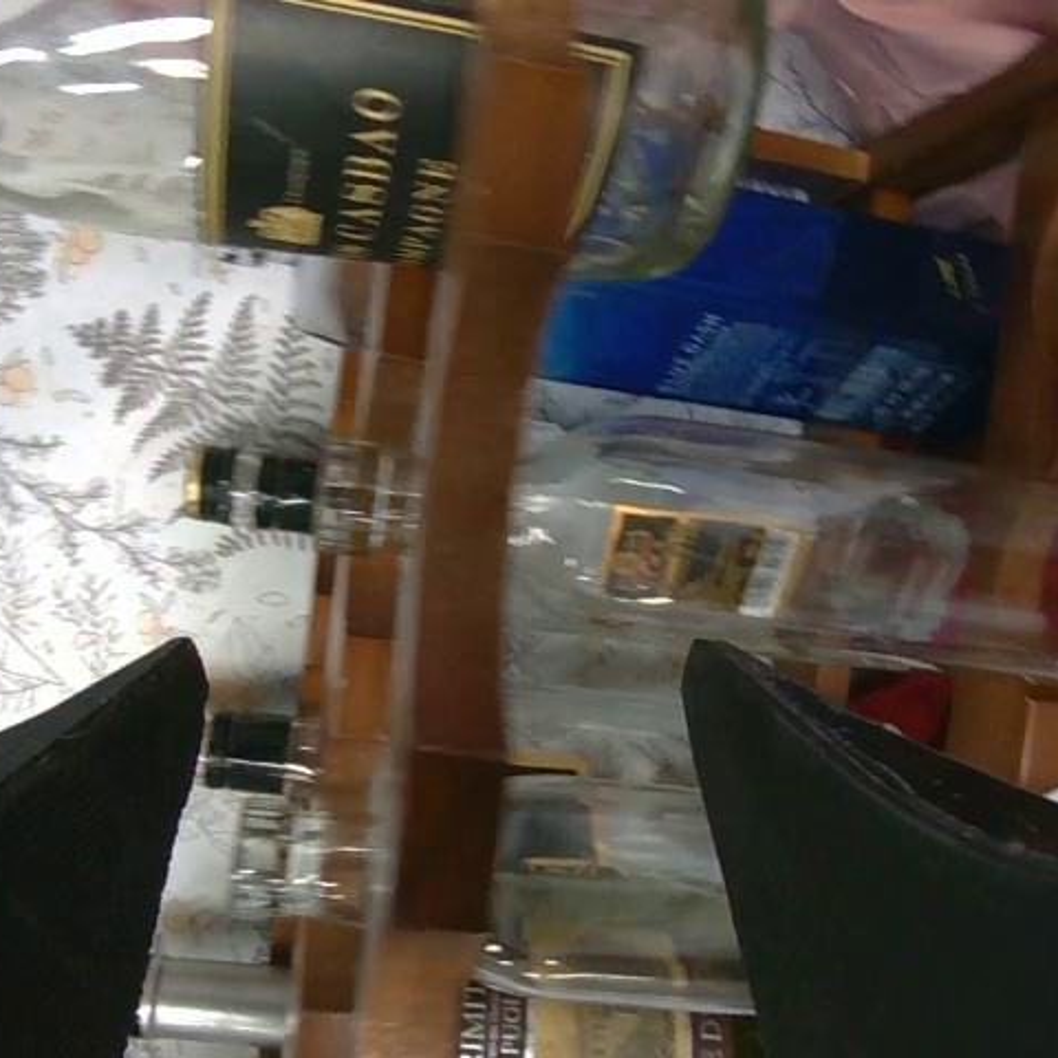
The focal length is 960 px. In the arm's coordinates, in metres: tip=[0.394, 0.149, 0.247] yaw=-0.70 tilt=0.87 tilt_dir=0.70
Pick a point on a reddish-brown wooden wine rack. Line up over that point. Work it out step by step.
Reddish-brown wooden wine rack: pixel (479, 505)
Going straight down, the gripper lands at: (447, 656)
Offset right in the image ≈ 0.004 m
Offset up in the image ≈ 0.023 m
Image right, in the arm's axes = (cos(yaw), sin(yaw)) = (cos(-0.70), sin(-0.70)) = (0.765, -0.644)
Image up, in the arm's axes = (-sin(yaw), cos(yaw)) = (0.644, 0.765)
Move = offset right × image right + offset up × image up = 0.004 × (0.765, -0.644) + 0.023 × (0.644, 0.765) = (0.018, 0.015) m
Goal = tip + move = (0.394, 0.149) + (0.018, 0.015) = (0.412, 0.164) m
Length of the move = √(0.018² + 0.015²) = 0.023 m
Lined up already (within 0.02 m)? 0.023 ≥ 0.02, so no
